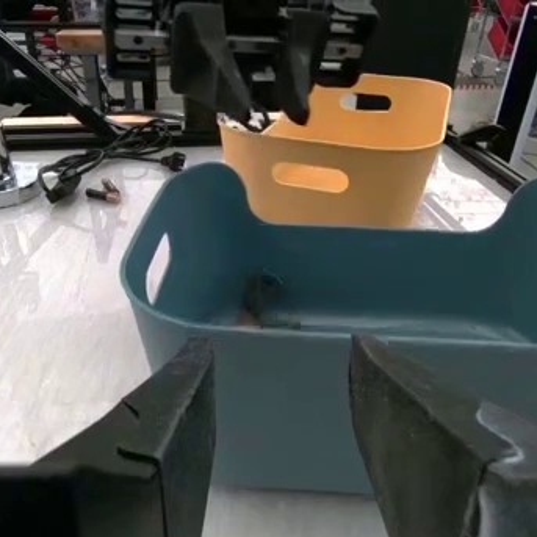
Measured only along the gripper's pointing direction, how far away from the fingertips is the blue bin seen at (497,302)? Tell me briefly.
Approximately 9.2 in.
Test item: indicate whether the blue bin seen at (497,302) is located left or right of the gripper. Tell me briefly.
Looks like right.
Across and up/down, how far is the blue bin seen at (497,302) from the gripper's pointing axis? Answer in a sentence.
Move the gripper 6.7 in to the right and 3.3 in down.
